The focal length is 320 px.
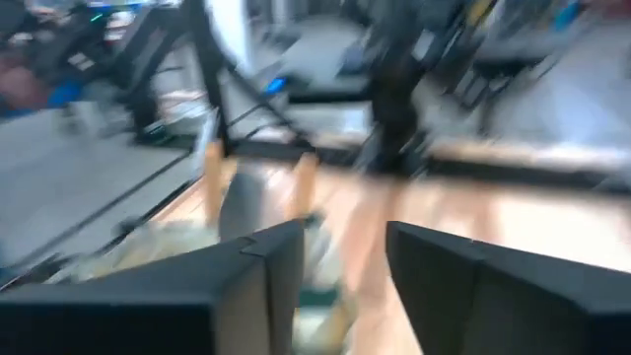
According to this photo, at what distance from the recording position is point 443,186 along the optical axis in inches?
22.20

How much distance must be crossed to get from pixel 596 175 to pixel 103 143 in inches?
135.73

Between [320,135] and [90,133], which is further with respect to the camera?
[90,133]

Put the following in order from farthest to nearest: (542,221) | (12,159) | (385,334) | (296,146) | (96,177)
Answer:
(12,159) > (96,177) > (296,146) > (542,221) > (385,334)

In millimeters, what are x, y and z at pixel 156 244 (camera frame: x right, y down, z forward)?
(-140, 57, 279)

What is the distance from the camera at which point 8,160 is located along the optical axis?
9.036 ft

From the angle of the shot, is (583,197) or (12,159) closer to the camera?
(583,197)

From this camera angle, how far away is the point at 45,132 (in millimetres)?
3221

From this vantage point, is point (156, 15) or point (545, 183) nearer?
point (545, 183)

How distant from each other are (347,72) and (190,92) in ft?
9.73

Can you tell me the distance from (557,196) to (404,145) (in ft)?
0.85

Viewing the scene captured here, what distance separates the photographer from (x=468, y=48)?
1.013 ft

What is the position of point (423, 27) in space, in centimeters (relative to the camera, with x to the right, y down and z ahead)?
(11.1, -15.6, 32.8)

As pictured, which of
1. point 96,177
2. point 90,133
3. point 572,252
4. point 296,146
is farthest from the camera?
point 90,133

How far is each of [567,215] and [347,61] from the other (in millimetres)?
789

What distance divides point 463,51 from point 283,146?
461 mm

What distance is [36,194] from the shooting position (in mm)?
2252

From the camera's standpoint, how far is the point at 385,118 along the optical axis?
554mm

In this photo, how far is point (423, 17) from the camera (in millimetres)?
321

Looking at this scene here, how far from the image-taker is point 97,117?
3191 mm

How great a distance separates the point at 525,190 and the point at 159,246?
21.87 inches

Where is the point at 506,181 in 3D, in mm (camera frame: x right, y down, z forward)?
(327, 6, 546)

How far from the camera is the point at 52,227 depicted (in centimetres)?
192.4
